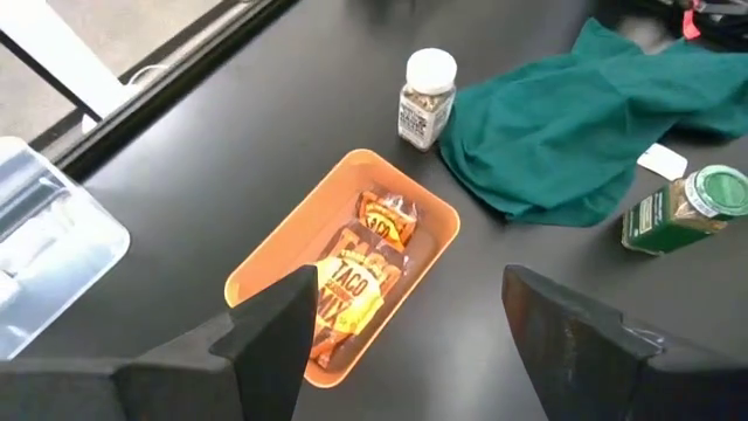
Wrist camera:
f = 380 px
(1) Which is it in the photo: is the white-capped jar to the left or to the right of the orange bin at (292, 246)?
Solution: right
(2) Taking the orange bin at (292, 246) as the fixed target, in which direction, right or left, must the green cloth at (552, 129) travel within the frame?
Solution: left
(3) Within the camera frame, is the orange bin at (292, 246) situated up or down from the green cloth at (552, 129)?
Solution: down
